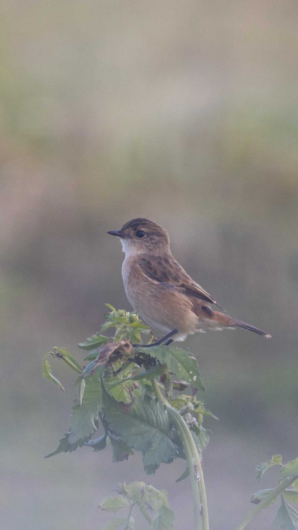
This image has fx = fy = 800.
Checking: how far is the spot at <148, 412> from the small brown bird seen at <166, 286>? (in centimeters) Just the number.
Answer:
17.6
Depth estimate for the spot at <148, 412>, please. (in centimeters) Just the number.
Answer:
33.6
I wonder if the spot at <131, 356> is further away from the camera than the spot at <134, 255>. Reply YES or NO.
Answer:
NO
Quick one: depth of the small brown bird seen at <166, 286>? (in centimeters) Just the number.
Answer:
50.5
Need depth of the spot at <167, 318> from the camera. (in centimeters) Just the number.
Answer:
47.7
How far is the spot at <134, 255> located from the spot at <167, 318>? (in centimeters) Just the number.
Answer:
7.3
